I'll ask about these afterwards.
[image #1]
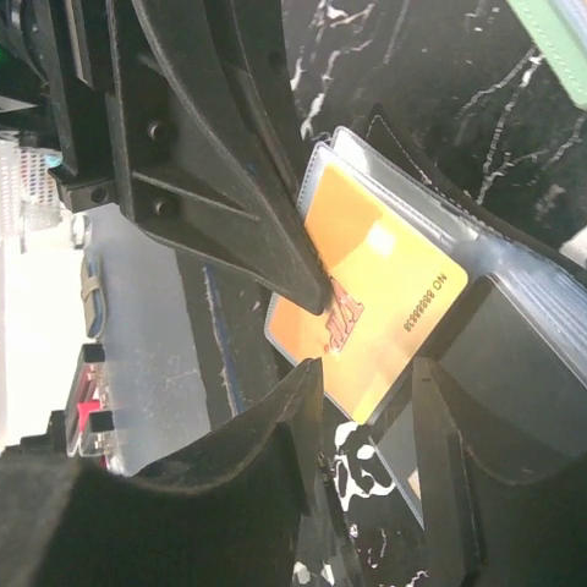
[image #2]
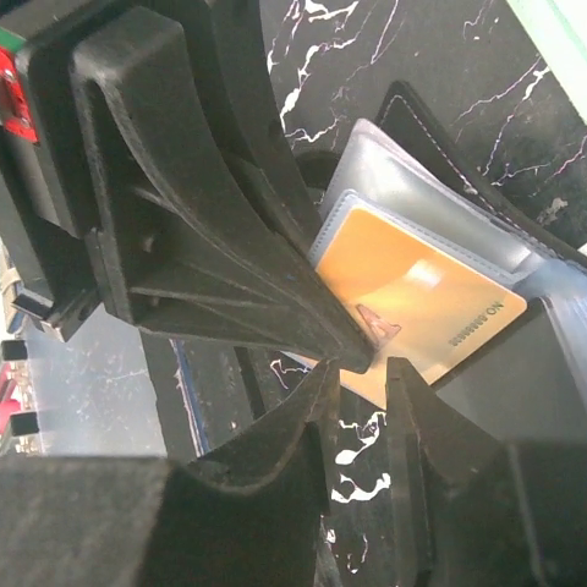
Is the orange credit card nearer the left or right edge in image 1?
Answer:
Right.
